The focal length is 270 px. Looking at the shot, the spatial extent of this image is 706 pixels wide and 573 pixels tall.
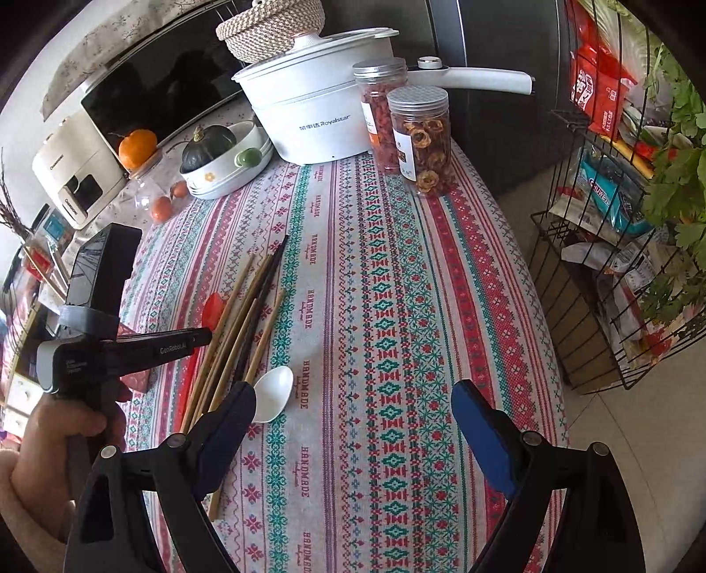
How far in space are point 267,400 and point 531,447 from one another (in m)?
0.19

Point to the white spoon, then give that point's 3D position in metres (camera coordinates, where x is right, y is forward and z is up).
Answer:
(274, 394), at (-0.064, 0.201, -0.067)

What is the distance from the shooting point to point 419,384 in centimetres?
18.9

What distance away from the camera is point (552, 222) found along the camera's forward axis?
31.0cm

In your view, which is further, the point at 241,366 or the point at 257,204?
the point at 257,204

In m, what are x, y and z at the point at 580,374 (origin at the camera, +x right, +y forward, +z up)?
(0.371, 0.322, -0.106)

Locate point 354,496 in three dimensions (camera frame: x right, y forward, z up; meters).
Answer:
(0.000, 0.159, -0.131)

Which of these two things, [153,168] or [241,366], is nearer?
[241,366]

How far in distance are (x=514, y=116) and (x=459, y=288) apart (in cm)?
54.0

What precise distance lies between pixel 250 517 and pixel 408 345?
19.5 centimetres

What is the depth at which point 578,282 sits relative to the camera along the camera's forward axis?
288 millimetres

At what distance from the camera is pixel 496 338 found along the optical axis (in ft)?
0.61

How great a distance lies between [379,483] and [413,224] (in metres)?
0.23

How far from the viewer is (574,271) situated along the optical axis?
0.959ft

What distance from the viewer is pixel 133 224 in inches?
19.70

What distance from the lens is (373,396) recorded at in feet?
0.64

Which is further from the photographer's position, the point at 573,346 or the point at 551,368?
the point at 573,346

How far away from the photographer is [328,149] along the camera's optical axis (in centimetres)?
31.5
